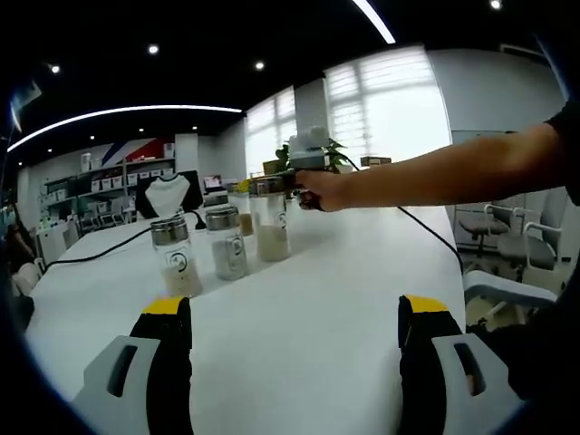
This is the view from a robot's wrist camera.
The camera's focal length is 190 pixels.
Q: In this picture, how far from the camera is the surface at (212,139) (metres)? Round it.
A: around 4.89 m
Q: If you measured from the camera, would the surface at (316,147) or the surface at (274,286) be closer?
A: the surface at (274,286)
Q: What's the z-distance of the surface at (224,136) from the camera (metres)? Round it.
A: around 4.67 m
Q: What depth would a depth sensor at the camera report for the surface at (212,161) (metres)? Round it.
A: around 4.92 m
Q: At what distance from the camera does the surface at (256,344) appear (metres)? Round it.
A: around 0.12 m
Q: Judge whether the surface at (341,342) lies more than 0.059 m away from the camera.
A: yes
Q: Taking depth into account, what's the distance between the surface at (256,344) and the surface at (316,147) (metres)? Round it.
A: around 0.30 m
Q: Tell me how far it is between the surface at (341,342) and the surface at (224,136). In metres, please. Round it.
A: around 5.47 m
